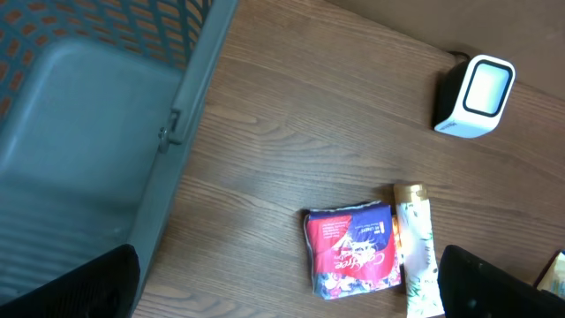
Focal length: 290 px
depth from camera for pixel [181, 47]
Measure in centimeters. Roughly is fine. 37
Tell me if pixel [346, 102] is farther away than pixel [81, 148]. yes
I'd like to know the distance between pixel [57, 150] and pixel [181, 47]. Measure in centimeters. Roughly is fine. 22
What depth would a depth sensor at the camera report for pixel [496, 27], in centimeters? Roughly is fine. 47
What's the range from the camera to pixel [359, 266], in centimeters? Roughly is fine. 41
Of the two, pixel [57, 150] and pixel [500, 108], which one is farther back? pixel [500, 108]
